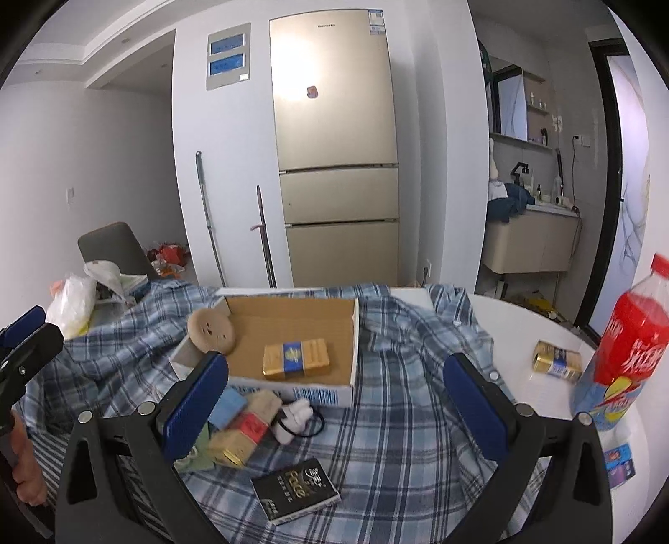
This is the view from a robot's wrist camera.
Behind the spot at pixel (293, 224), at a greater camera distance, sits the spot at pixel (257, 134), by 25 cm.
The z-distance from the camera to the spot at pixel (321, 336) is 39 cm.
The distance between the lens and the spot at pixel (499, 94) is 138 cm.
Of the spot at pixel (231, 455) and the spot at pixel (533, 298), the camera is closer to the spot at pixel (231, 455).
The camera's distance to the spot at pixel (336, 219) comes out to 113 cm.
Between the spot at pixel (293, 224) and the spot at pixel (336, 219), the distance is 20 cm.
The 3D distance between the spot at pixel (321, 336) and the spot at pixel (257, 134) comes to 151 cm.
